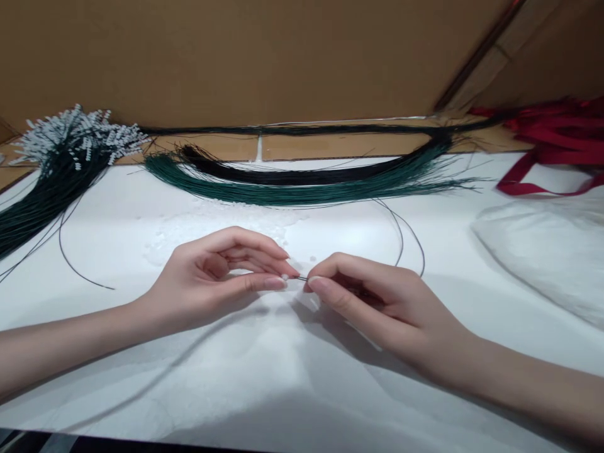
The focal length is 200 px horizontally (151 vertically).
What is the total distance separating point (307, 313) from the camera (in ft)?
0.583

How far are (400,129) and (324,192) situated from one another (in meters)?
0.266

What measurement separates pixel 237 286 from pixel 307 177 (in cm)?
23.2

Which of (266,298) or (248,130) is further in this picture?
(248,130)

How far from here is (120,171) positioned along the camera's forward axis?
11.41 inches

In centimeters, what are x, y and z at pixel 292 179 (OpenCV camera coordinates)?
(-1.7, -9.2, 29.8)

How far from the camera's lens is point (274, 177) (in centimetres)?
29.9

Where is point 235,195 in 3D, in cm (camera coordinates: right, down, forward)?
(-9.0, -5.6, 25.8)

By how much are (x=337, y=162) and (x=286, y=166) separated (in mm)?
83

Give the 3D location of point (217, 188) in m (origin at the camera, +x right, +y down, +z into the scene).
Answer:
(-0.120, -0.073, 0.264)

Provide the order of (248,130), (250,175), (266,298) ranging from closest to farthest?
(266,298)
(250,175)
(248,130)

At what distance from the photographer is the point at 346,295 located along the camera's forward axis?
0.140 metres

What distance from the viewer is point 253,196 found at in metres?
0.263

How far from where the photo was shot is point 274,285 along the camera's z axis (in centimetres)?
14.1

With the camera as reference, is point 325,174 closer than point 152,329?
No

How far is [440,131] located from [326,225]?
342 millimetres

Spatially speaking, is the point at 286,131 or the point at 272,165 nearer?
the point at 272,165

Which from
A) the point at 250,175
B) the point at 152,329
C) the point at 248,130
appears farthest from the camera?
the point at 248,130

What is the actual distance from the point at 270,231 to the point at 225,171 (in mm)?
164

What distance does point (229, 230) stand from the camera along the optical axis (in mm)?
130

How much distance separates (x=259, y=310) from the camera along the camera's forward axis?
0.171 m

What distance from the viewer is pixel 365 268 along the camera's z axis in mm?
142

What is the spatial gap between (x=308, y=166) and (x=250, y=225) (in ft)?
0.580
